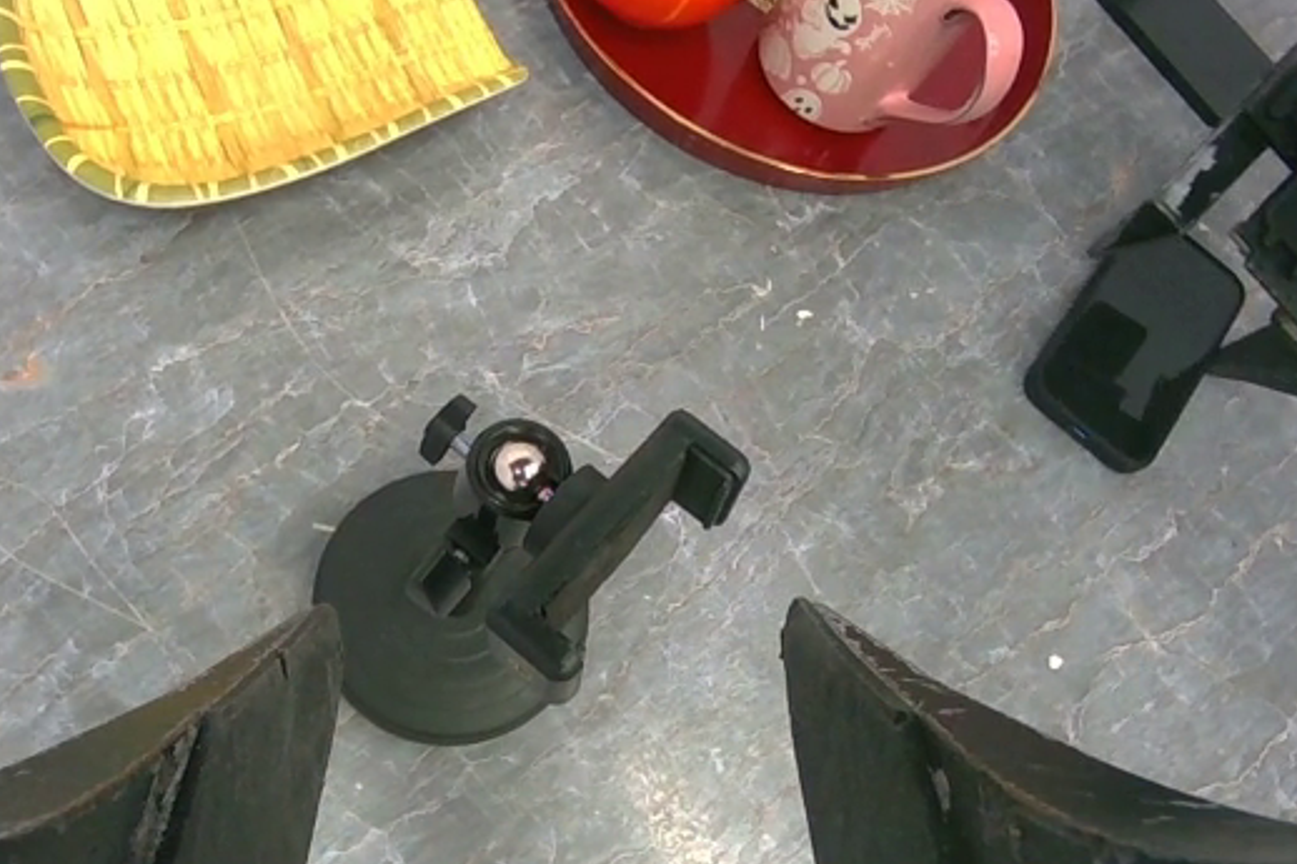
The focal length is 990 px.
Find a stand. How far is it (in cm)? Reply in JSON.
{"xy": [461, 577], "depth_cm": 26.4}
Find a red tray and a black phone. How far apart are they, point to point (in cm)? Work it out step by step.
Red tray: pixel (694, 81), depth: about 50.5 cm
Black phone: pixel (1117, 374), depth: about 50.1 cm
Offset in the image plane: about 26.5 cm
Depth offset = 50.5 - 50.1 = 0.4 cm
Total distance = sqrt(offset in the image plane^2 + depth offset^2) = sqrt(26.5^2 + 0.4^2) = 26.5 cm
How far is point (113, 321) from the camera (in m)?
0.413
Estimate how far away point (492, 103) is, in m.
0.483
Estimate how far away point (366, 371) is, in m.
0.430
